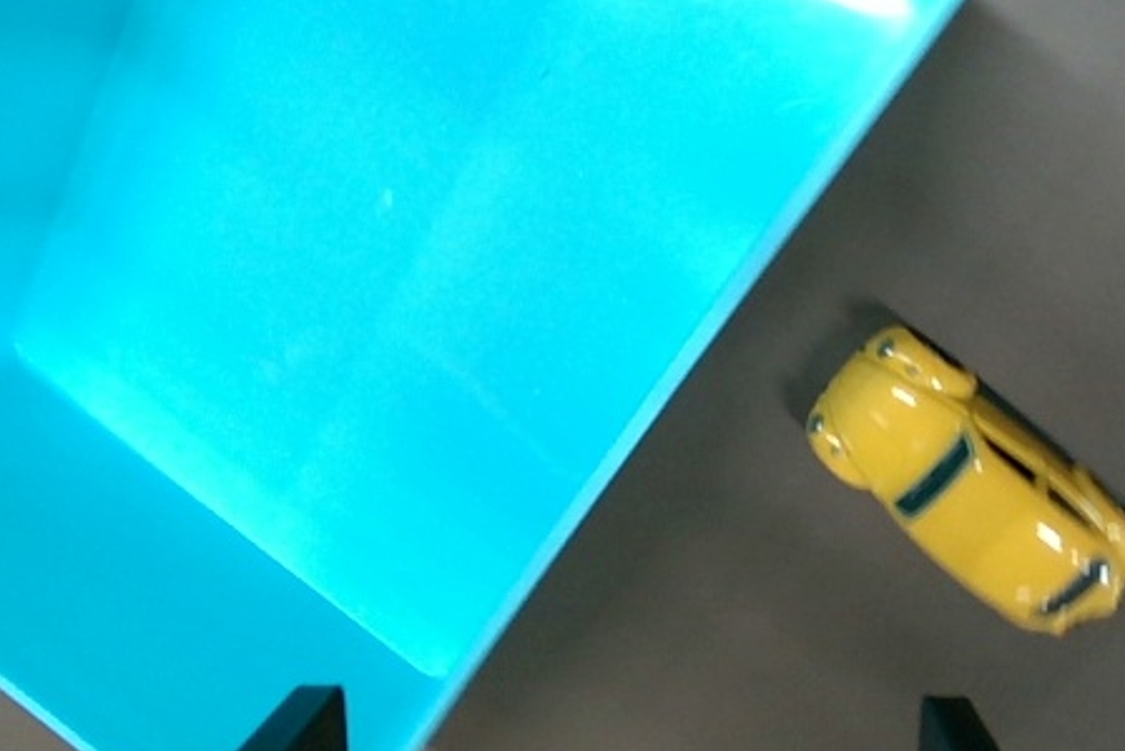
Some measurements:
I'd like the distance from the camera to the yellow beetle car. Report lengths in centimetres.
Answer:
27.0
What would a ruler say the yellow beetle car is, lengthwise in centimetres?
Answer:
10.4
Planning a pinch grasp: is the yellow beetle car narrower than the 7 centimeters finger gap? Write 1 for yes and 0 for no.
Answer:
1
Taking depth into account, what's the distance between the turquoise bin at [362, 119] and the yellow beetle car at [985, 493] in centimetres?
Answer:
22.9
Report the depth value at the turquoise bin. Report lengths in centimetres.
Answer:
31.9
